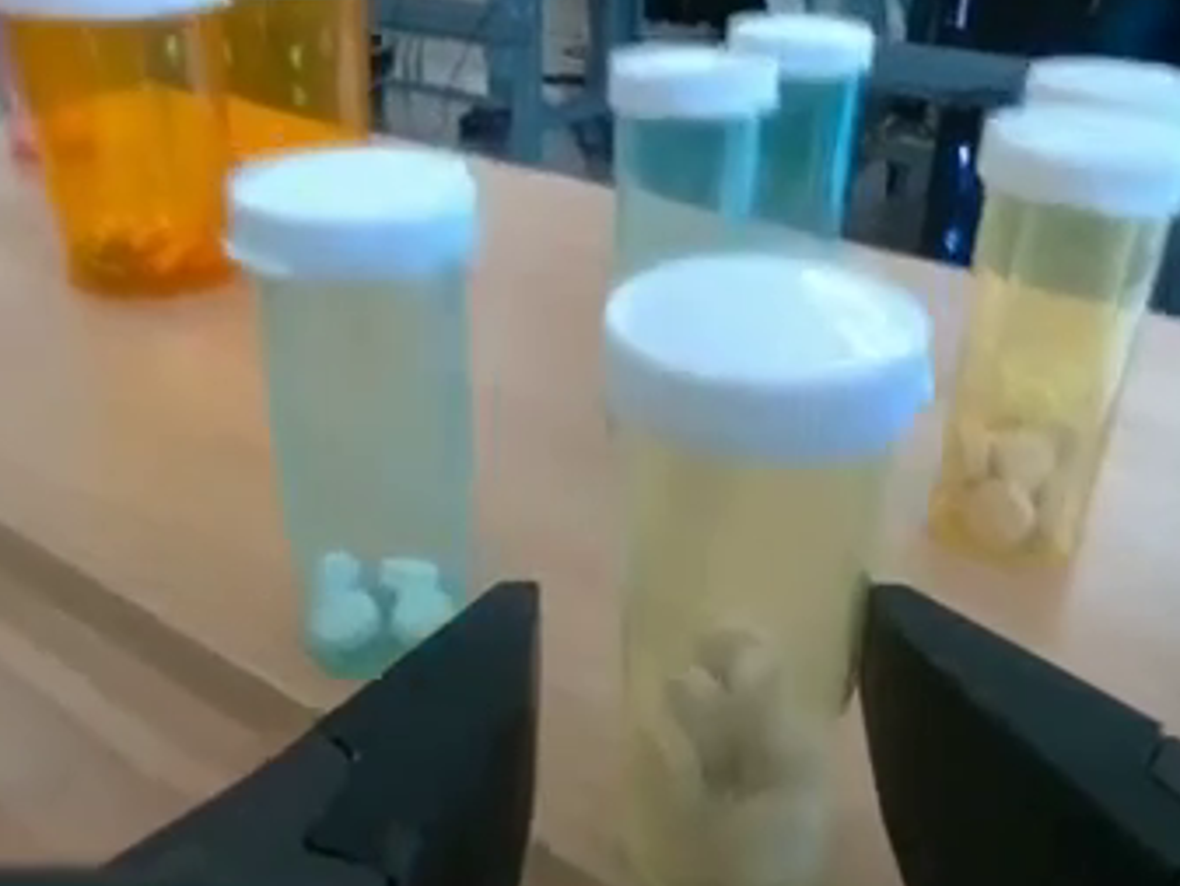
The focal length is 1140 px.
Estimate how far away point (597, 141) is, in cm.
393.9
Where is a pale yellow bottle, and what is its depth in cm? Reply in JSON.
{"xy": [1083, 166], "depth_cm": 14.4}
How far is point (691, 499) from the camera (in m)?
0.098
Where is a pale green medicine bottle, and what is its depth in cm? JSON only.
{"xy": [351, 215], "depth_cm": 11.7}
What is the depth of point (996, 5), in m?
3.289
